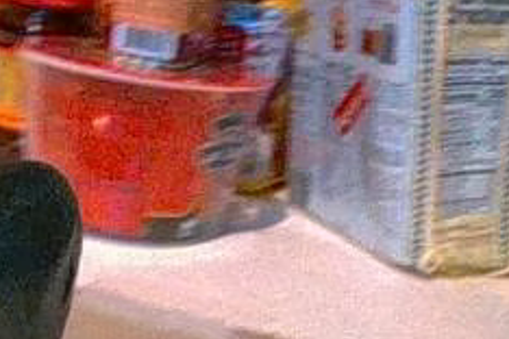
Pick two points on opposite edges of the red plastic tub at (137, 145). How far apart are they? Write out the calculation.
Real size ≈ 10.2 cm
Opposite edges: (26, 125), (238, 163)
Apparent size = √((238 - 26)² + (163 - 125)²) = 215 px
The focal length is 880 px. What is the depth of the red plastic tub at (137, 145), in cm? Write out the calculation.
Depth = focal length · real size / apparent size = 880 · 10.2 / 215 = 41.7 cm
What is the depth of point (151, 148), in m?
0.397
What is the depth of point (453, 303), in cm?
40.1
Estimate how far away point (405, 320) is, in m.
0.371
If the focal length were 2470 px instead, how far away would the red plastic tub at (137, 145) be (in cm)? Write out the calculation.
Depth = focal length · real size / apparent size = 2470 · 10.2 / 215 = 117.2 cm
